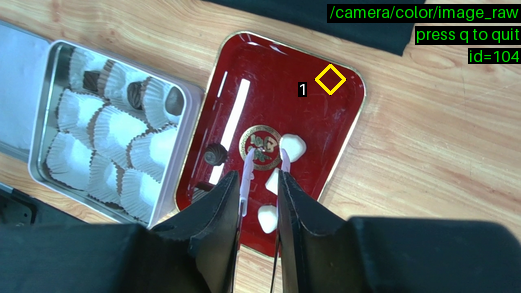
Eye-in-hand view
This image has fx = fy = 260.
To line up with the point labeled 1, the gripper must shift right.
